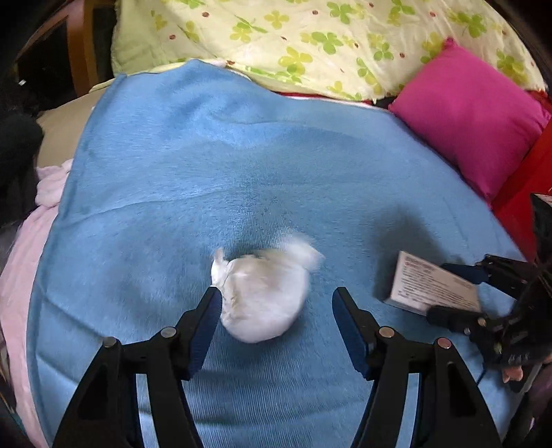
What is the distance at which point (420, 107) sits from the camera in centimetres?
34.4

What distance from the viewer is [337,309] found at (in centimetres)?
10.2

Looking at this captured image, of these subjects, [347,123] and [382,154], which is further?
[347,123]

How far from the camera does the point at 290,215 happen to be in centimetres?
18.4

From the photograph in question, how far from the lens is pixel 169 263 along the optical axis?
14.7 cm

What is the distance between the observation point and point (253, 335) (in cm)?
11.4

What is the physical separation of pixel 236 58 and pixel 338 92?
0.294 meters

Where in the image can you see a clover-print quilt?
(310, 38)

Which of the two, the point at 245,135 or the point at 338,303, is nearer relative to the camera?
the point at 338,303

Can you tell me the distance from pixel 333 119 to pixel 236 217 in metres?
0.283

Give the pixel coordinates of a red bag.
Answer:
[521, 193]

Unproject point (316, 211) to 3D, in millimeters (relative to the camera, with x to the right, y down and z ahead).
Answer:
(38, -23, 191)

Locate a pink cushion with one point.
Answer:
(472, 114)

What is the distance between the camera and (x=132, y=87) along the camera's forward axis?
21.6 centimetres

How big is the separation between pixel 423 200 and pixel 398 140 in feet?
0.594

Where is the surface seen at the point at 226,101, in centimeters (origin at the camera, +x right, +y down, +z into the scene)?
(-7.3, -20.5, 26.8)

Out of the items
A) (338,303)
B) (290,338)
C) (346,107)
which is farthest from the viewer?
(346,107)

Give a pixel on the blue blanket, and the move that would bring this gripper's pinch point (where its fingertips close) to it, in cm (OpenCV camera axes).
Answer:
(241, 155), offset (-3.9, -12.8, 10.1)

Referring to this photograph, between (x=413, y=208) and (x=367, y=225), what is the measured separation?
0.272 ft

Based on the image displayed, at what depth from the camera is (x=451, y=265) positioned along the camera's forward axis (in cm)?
15.8

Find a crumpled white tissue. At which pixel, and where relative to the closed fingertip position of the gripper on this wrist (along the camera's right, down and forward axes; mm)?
(265, 296), offset (-5, 1, -10)

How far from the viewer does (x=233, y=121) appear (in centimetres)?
26.6
